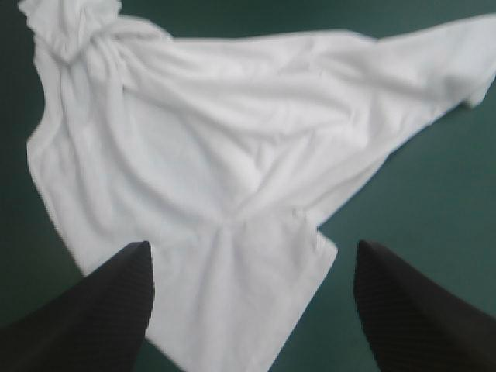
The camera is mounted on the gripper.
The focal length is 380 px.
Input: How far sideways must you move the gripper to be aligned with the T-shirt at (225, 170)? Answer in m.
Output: Close to 0.026 m to the left.
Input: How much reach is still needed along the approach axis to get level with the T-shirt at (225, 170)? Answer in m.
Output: Estimated 0.291 m.
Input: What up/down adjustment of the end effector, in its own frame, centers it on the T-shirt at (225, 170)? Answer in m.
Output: The gripper should go 0.079 m down.
